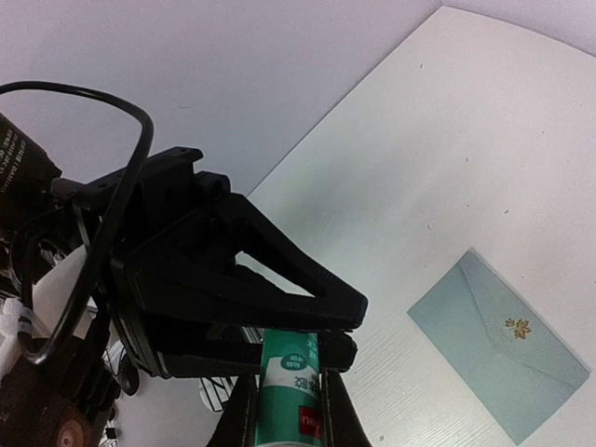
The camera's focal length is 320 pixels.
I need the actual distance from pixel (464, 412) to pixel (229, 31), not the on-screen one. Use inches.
It's about 24.1 in.
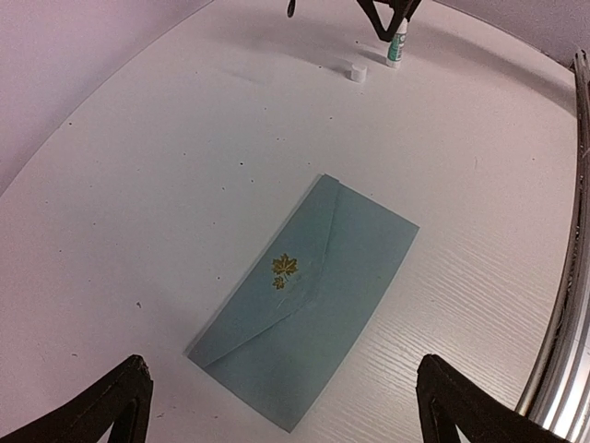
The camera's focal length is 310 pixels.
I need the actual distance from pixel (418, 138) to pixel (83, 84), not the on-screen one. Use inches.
It's about 20.9 in.
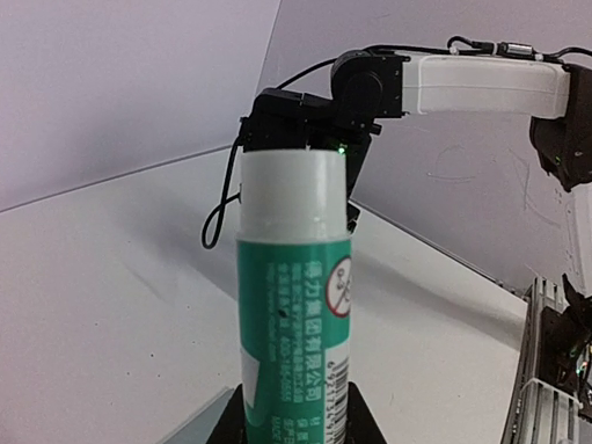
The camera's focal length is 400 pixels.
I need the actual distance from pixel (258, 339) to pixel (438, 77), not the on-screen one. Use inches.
It's about 13.2 in.
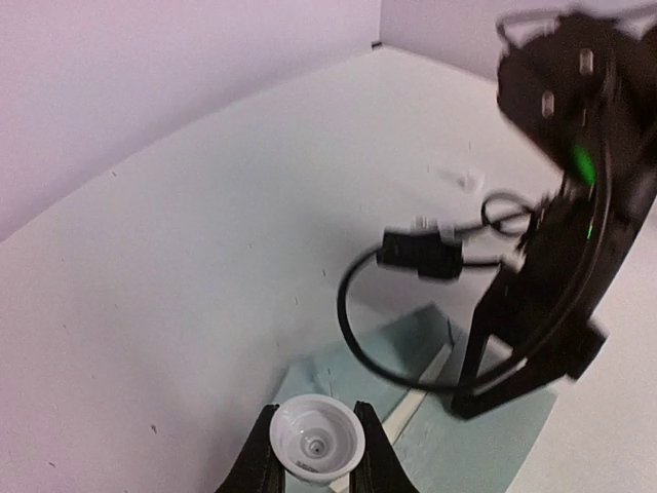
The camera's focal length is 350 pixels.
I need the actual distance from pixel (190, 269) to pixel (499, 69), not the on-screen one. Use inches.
It's about 11.0 in.
